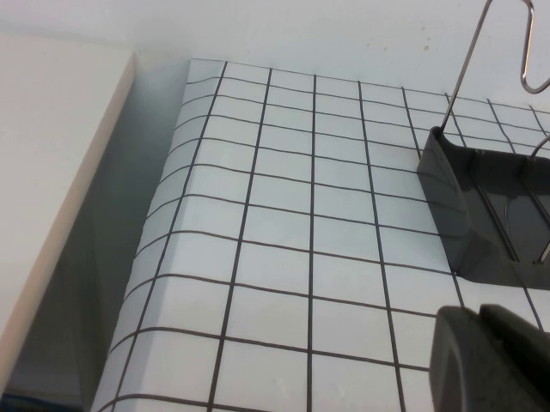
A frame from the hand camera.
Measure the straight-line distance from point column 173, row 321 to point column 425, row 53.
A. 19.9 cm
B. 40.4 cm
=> B.
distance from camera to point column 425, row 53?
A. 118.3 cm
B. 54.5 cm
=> B.
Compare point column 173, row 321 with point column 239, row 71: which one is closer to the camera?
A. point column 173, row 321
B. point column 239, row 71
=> A.
